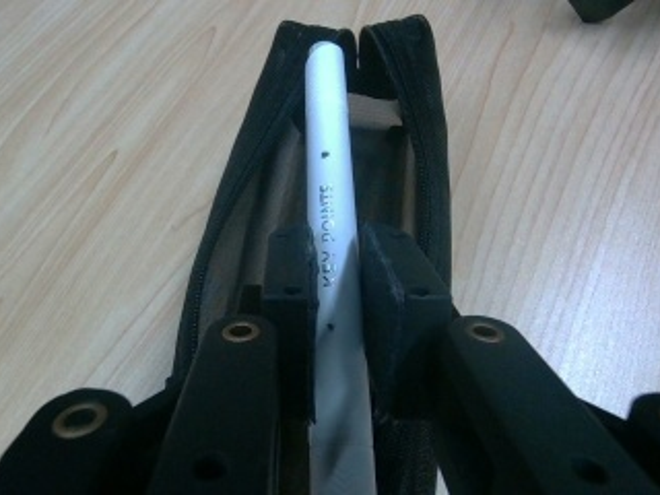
1. How far are the open black pencil case located at <419, 145> and the tabletop located at <44, 186> from each other? No need to be exact.
Around 20 centimetres.
2. What is the depth value of the white pen located at <331, 194>? No need to be exact.
Around 11 centimetres.
3. How far is the spot at pixel <260, 23> from where the picture was taken? No need to be exact.
Around 26 centimetres.
4. Need to know if the open black pencil case located at <419, 145> is further from the camera than the tabletop located at <44, 186>.
Nope.
5. Along the viewing direction, how far away is the spot at pixel <642, 209>? No need to be exact.
Around 20 centimetres.
